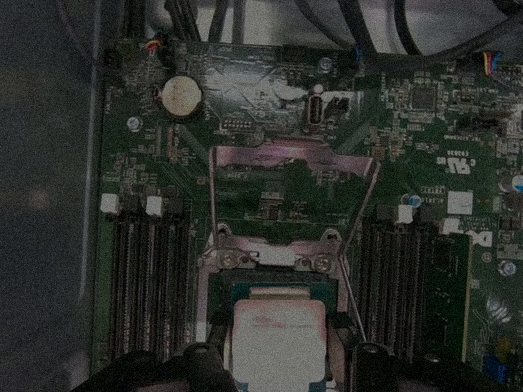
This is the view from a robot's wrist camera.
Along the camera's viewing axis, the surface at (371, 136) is 0.167 metres out.
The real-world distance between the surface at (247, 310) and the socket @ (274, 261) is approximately 0.028 metres.
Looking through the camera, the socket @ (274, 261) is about 0.161 metres away.
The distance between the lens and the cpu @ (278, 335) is 0.144 metres.
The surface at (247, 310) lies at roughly 0.144 metres from the camera.
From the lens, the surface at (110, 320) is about 0.163 metres away.
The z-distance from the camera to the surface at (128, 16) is 0.178 metres.
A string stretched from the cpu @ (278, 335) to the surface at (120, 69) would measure 0.141 metres.
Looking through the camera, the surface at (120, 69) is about 0.148 metres away.
